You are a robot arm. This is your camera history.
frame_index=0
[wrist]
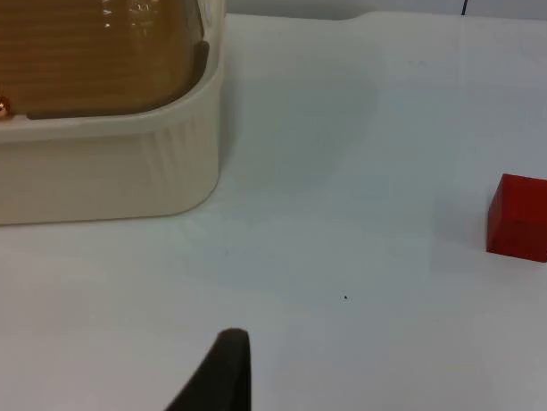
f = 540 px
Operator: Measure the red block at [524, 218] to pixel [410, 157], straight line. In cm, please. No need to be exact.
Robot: 14 centimeters
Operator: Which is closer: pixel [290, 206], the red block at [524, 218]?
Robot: the red block at [524, 218]
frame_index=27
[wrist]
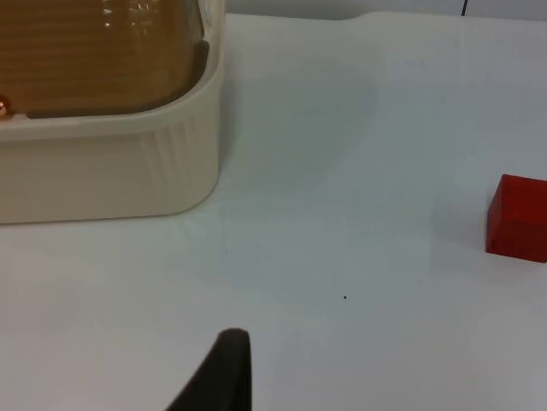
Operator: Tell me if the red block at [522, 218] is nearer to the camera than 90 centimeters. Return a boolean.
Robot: true
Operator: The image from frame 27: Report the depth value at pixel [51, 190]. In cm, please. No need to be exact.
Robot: 46 centimeters
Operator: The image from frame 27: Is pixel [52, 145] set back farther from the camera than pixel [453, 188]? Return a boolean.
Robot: false
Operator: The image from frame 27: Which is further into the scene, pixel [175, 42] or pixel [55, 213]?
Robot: pixel [55, 213]
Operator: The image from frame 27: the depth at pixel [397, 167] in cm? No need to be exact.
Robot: 54 centimeters
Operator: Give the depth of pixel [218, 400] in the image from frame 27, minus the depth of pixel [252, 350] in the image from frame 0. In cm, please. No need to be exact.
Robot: -33 centimeters
